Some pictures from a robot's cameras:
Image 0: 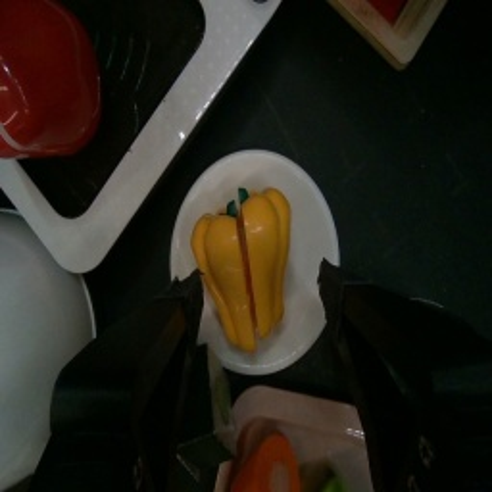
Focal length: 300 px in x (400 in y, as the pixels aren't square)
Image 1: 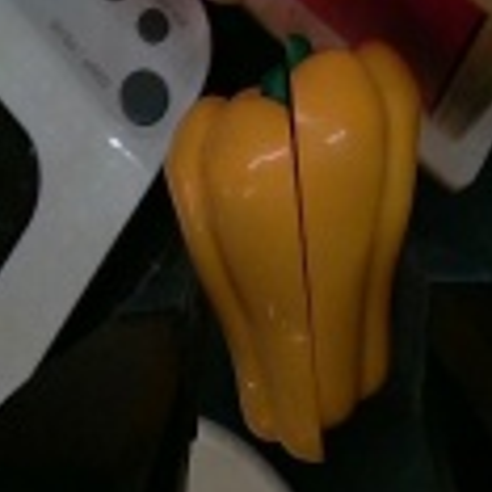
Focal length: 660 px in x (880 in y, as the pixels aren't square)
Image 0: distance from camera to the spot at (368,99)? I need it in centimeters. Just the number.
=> 16.5
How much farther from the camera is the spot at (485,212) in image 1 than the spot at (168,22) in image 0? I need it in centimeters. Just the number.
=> 2.5
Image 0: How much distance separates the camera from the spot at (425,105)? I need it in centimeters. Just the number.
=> 16.4
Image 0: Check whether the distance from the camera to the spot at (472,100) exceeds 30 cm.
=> nope
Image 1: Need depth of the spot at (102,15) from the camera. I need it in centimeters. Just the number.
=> 15.6
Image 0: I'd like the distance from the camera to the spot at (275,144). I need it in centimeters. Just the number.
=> 16.7
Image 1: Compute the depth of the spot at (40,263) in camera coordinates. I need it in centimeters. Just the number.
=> 15.4
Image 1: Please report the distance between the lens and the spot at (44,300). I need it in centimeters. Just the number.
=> 15.4
